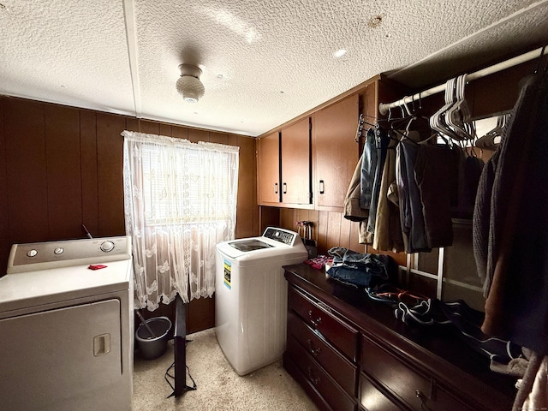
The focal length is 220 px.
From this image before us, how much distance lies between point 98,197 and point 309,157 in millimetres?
1892

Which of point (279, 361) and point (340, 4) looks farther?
point (279, 361)

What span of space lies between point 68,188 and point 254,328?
1951 mm

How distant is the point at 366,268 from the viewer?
1.42 meters

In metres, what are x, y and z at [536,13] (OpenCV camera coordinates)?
(1.00, -0.73, 0.82)

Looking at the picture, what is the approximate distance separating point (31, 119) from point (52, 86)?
0.46m

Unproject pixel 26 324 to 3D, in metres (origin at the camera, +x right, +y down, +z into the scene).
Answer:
(-1.28, 0.62, 1.11)

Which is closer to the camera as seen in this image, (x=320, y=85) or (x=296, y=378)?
(x=320, y=85)

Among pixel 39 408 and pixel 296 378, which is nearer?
pixel 39 408

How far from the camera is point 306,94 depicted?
153 centimetres

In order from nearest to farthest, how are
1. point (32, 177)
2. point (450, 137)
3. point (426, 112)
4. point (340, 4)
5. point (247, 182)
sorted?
point (340, 4), point (450, 137), point (426, 112), point (32, 177), point (247, 182)

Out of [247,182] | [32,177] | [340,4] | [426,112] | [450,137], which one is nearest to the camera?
[340,4]

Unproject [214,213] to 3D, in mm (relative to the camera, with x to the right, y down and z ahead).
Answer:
(-651, 89, 2352)

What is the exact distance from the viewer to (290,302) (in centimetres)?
177

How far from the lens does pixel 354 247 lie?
1.80m

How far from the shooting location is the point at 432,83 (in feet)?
4.42

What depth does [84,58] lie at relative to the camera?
1135 millimetres

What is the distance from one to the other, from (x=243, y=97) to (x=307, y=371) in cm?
207

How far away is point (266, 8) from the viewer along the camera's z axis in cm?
82

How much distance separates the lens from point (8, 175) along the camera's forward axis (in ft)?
5.31

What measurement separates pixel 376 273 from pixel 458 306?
1.36 ft

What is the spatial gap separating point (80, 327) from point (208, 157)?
1655 mm

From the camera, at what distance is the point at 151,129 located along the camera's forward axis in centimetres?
210
